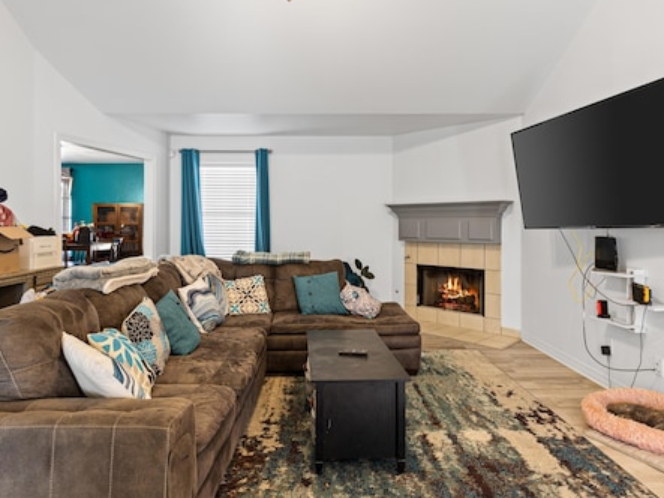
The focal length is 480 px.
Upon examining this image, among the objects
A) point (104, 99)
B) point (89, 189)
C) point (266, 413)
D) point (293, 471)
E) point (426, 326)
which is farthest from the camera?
point (89, 189)

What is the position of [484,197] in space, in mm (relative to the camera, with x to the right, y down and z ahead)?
(1649, -569, 5213)

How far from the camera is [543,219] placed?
3811 millimetres

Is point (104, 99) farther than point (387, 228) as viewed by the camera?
No

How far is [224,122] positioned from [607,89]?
349 cm

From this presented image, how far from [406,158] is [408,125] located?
725mm

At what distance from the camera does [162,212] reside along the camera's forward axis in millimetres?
5769

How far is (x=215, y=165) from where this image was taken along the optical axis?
6.01 m

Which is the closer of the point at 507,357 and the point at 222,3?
the point at 222,3

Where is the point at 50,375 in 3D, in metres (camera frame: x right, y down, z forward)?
(-1.02, 0.46, 1.72)

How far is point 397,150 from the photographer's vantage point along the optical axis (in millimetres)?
6006

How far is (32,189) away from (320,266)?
8.37 feet

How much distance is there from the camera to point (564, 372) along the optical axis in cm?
397

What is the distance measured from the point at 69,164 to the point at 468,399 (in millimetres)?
8520

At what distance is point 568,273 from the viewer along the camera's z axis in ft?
13.5

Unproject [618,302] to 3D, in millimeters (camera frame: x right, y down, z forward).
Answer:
(1889, 345, 3255)

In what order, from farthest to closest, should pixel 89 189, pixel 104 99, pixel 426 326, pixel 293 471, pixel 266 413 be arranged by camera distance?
1. pixel 89 189
2. pixel 426 326
3. pixel 104 99
4. pixel 266 413
5. pixel 293 471

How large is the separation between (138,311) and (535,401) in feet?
8.64

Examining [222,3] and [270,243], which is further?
[270,243]

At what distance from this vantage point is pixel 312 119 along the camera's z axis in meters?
4.86

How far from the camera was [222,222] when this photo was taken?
20.0ft

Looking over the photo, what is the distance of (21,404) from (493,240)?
452 cm

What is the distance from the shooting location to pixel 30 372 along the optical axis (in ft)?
5.45
